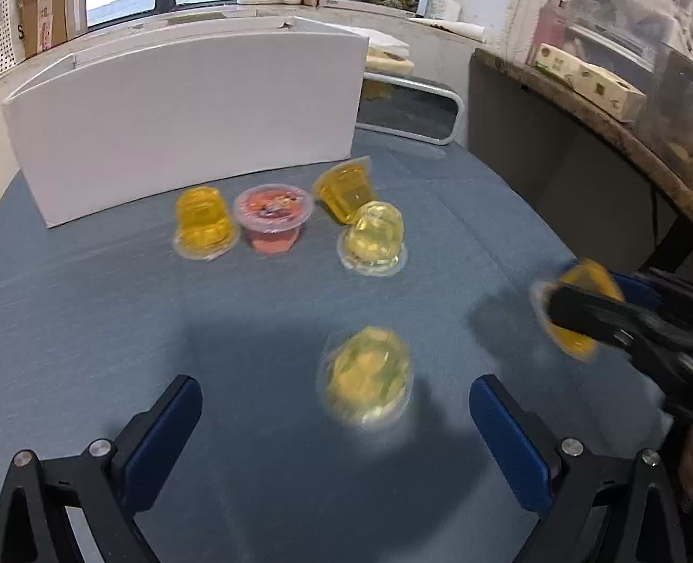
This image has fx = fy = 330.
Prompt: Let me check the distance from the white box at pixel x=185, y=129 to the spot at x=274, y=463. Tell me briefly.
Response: approx 0.221m

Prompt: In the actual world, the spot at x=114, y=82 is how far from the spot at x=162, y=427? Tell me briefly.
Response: 0.208m

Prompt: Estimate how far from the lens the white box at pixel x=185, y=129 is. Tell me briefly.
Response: 0.197m or so.

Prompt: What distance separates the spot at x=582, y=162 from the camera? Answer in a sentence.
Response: I'd say 0.892m.

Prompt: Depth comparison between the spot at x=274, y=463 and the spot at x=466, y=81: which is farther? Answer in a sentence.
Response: The spot at x=466, y=81 is more distant.

